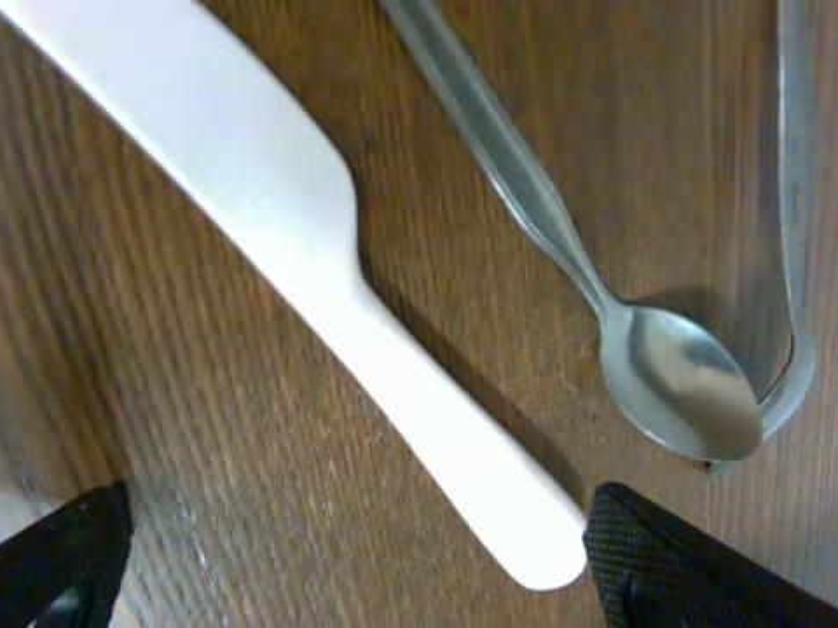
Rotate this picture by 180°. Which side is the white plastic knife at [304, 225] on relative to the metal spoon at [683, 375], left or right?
Right
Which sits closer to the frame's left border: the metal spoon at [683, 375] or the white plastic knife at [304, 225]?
The white plastic knife
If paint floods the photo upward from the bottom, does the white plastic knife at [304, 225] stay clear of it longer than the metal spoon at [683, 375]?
Yes
